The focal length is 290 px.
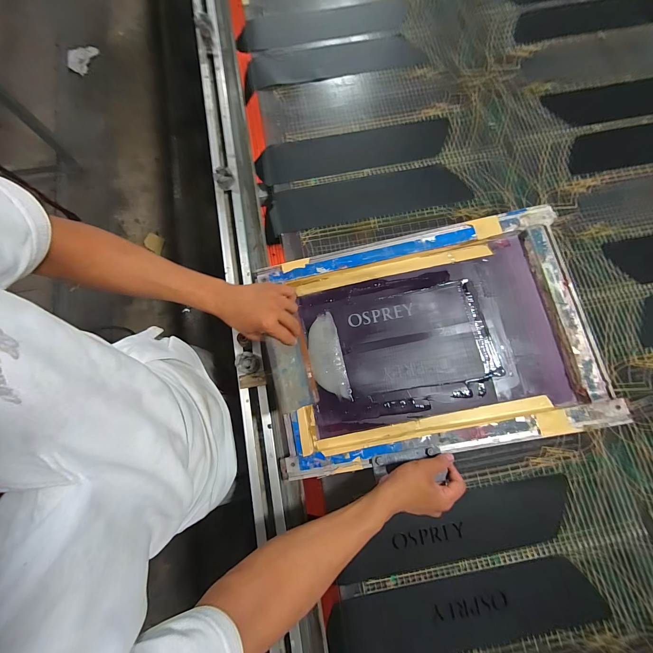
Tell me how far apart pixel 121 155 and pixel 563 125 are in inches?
77.28

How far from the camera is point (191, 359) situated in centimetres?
57.0

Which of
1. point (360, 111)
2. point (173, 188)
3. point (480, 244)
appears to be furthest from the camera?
point (173, 188)

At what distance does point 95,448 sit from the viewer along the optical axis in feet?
0.79

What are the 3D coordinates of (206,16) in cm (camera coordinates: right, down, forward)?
(-28.7, -73.9, 68.7)

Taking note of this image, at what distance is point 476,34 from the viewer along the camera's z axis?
74.8 centimetres

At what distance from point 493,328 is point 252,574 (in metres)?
0.52

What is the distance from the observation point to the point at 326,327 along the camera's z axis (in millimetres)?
568

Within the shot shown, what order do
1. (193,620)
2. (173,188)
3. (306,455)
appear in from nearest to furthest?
(193,620)
(306,455)
(173,188)

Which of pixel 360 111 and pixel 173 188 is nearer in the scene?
pixel 360 111

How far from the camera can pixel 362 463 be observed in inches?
19.60

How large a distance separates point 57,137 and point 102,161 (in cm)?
21.4

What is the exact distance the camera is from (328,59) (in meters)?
0.73

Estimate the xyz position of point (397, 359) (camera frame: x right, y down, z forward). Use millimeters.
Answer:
(134, 61, 545)

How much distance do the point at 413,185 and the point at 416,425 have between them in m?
0.52

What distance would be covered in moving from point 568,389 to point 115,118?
2299 mm

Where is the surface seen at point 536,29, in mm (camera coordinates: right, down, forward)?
(546, -773, 751)

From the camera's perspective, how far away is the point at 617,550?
48.9 centimetres

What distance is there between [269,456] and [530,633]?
1.666 ft

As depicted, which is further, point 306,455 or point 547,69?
point 547,69

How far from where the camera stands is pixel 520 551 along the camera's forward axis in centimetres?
49.7

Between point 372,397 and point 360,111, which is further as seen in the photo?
point 360,111

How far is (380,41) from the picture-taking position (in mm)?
752
